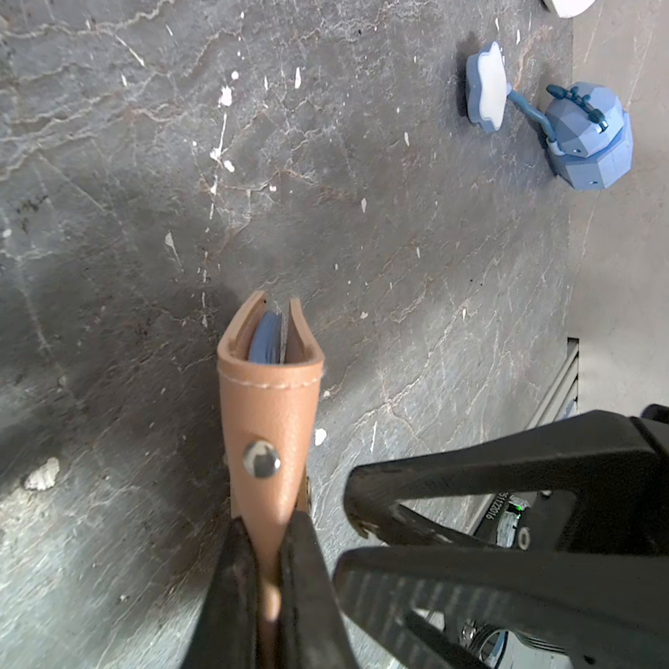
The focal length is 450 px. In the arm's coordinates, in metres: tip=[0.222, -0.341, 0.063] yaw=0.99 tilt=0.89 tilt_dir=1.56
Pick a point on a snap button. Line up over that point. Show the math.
Snap button: at (261, 459)
Where the gripper would land: (137, 475)
Offset right in the image ~ -0.010 m, after correcting for the viewing angle (in raw pixels, the point is right of the landing spot)
Offset up in the image ~ 0.022 m
Image right, in the arm's axes = (cos(yaw), sin(yaw)) = (cos(0.99), sin(0.99)) = (0.549, 0.836)
Image up, in the arm's axes = (-sin(yaw), cos(yaw)) = (-0.836, 0.549)
Move = offset right * image right + offset up * image up = -0.010 * (0.549, 0.836) + 0.022 * (-0.836, 0.549) = (-0.024, 0.004) m
Target = tip + move = (0.222, -0.341) + (-0.024, 0.004) = (0.198, -0.337) m
Distance to move = sqrt((-0.024)**2 + 0.004**2) = 0.024 m
Lined up before moving (within 0.02 m)? 0.024 >= 0.02, so no
